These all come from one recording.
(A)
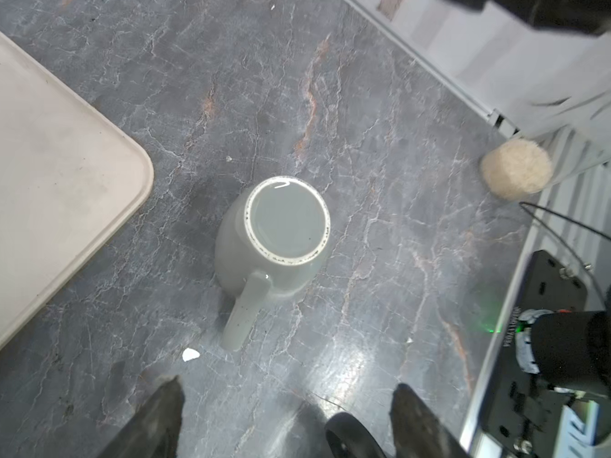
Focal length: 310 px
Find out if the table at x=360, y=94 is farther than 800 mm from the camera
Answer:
No
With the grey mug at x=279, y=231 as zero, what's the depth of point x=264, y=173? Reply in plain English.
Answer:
About 122 mm further away.
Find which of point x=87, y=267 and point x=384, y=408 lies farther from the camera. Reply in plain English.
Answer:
That would be point x=384, y=408.
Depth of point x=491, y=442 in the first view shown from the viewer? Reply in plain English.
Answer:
It's roughly 287 mm from the lens.
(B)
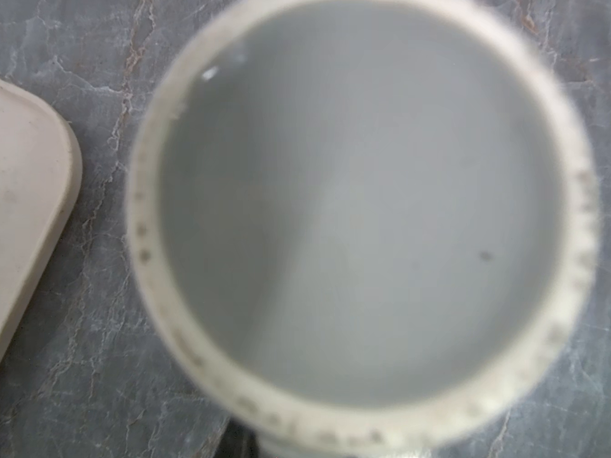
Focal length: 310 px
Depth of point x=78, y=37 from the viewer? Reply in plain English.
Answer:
About 142 mm from the camera.
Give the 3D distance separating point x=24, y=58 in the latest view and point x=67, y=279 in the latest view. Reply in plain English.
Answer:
Somewhere around 105 mm.
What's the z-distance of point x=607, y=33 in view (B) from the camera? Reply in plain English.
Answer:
About 149 mm.
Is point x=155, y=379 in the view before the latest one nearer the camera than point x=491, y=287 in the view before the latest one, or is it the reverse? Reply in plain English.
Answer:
Point x=155, y=379 in the view before the latest one.
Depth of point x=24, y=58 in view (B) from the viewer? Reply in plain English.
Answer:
It's roughly 140 mm from the lens.
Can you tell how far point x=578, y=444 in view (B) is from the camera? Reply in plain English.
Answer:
It's roughly 133 mm from the lens.
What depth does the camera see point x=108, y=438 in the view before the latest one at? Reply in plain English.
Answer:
Depth: 203 mm.
